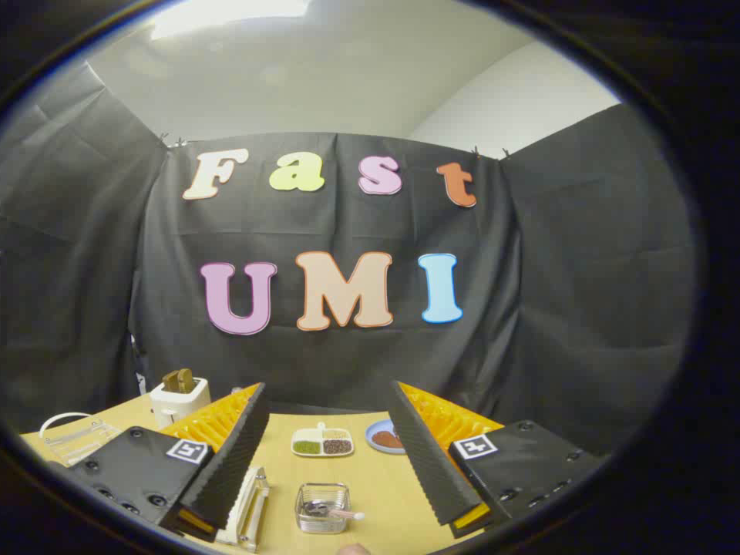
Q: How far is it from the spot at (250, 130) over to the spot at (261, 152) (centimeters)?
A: approx. 105.6 cm
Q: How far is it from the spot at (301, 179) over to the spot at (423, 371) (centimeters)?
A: approx. 102.2 cm
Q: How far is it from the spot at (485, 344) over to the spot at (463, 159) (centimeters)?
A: approx. 103.6 cm
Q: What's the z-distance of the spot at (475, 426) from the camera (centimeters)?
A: approx. 8.4 cm
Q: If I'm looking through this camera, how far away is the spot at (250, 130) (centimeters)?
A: approx. 158.2 cm
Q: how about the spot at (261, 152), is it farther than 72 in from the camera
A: nope
